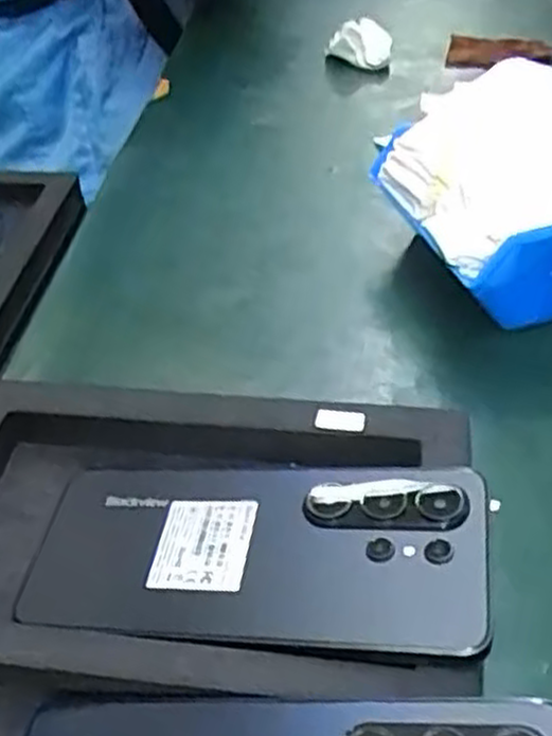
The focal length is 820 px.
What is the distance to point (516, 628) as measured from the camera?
30.2cm

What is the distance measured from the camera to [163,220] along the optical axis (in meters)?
0.53

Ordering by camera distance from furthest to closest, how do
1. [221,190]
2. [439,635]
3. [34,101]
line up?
[34,101] → [221,190] → [439,635]

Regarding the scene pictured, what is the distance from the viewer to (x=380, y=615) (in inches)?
10.46

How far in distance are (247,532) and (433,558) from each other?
0.07 metres

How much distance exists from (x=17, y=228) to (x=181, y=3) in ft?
1.44

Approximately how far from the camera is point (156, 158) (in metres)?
0.63

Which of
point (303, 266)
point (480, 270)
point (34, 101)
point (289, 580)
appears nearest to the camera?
point (289, 580)

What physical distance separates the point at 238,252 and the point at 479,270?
0.16 metres

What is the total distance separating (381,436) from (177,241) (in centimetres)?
22.9

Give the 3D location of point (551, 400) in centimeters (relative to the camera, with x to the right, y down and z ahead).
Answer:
(12.8, 1.6, 38.5)

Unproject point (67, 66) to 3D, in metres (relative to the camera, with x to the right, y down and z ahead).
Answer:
(-0.222, -0.319, 0.883)

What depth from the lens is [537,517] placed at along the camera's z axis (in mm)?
336

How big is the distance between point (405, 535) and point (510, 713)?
7.0 cm

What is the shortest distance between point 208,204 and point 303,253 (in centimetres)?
8.7

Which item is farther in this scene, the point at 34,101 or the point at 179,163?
the point at 34,101

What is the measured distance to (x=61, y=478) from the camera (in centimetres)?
35.1

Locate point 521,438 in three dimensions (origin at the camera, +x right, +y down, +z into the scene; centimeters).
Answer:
(10.9, 3.2, 36.5)

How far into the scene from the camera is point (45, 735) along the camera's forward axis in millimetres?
257

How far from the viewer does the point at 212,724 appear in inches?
9.76

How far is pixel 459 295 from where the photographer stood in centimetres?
44.6

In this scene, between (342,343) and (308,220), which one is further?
(308,220)
